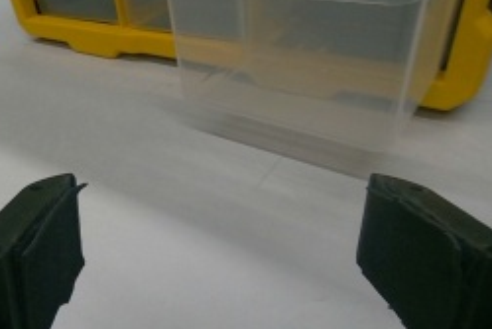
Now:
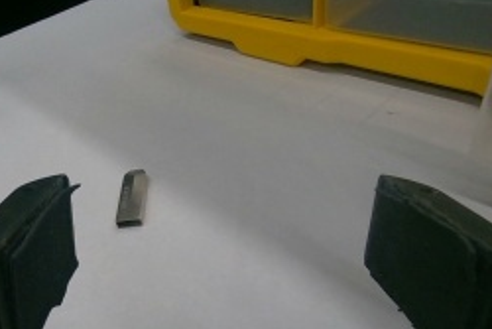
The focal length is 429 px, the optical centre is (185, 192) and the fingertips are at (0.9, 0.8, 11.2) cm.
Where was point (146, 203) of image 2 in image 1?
out of view
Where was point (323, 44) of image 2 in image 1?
[128, 39]
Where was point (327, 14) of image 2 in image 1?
[129, 16]
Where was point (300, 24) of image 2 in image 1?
[113, 25]
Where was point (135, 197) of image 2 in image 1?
out of view
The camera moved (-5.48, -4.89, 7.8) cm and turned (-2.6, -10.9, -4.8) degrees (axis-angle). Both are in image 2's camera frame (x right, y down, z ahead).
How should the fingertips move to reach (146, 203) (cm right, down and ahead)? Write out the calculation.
Match in image 1: out of view, so can't triangulate
Depth by eye ≈ 20.7 cm
Right of the camera = (x - centre x) × depth / focal length = (146 - 185) × 20.7 / 429 = -1.9 cm
Down from the camera = (y - centre y) × depth / focal length = (203 - 192) × 20.7 / 429 = 0.5 cm
From the fingertips = (right, down, depth) - fingertips = (-1.9, 0.5, 20.7) - (0.9, 0.8, 11.2) = (-2.8, -0.3, 9.5) cm
If I closed now, would that point be between the fingertips? no
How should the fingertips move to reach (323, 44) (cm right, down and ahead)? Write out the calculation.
Match in image 1: (128, 39)
Lens distortion: small
Without the rotation = (128, 39) rotated by (2.6, 10.9, 4.8) degrees = (224, 16)
Shift in x = 224 - 323 = -99 px
Pixels from centre = 224 - 185 = 39 px
Depth = (focal length × move right - pixels from centre × move ahead) / shift = (429 × (-5.48) - 39 × 7.8) / (-99) = (-2350.92 - 304.2) / (-99) = -2655.12 / (-99) = 26.8 cm
Right of the camera = (x - centre x) × depth / focal length = (323 - 185) × 26.8 / 429 = 8.6 cm
Down from the camera = (y - centre y) × depth / focal length = (44 - 192) × 26.8 / 429 = -9.2 cm
From the fingertips = (right, down, depth) - fingertips = (8.6, -9.2, 26.8) - (0.9, 0.8, 11.2) = (7.7, -10.0, 15.6) cm
If I closed now, would that point be between the fingertips? no
